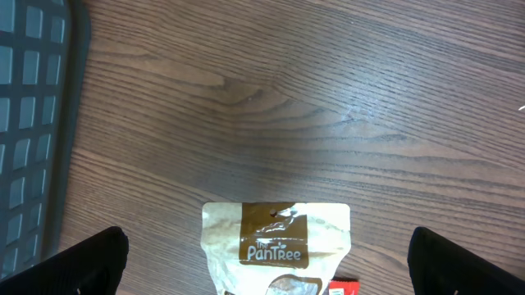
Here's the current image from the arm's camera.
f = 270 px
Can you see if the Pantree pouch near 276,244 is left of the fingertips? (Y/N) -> N
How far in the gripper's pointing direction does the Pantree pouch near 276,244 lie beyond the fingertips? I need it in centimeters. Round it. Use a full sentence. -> The approach depth from the fingertips to the Pantree pouch near 276,244 is about 13 centimeters.
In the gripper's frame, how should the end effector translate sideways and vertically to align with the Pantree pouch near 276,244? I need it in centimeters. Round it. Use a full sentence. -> To center the Pantree pouch near 276,244 on the tool axis, the gripper moves 1 centimeter to the right and 14 centimeters down.
